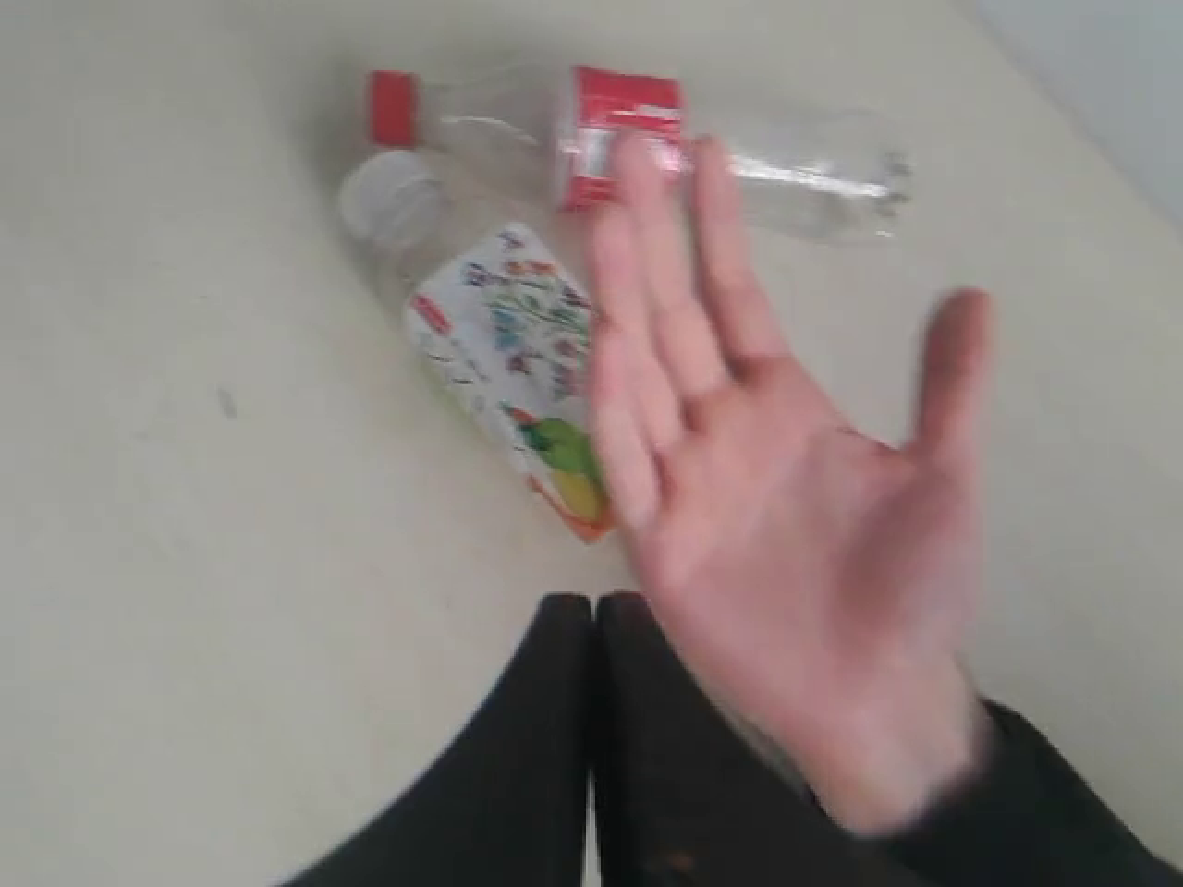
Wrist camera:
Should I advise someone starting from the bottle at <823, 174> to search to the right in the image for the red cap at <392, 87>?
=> no
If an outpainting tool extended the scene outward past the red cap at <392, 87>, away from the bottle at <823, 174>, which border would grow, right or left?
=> left
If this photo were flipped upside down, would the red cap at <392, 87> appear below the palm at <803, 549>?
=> yes
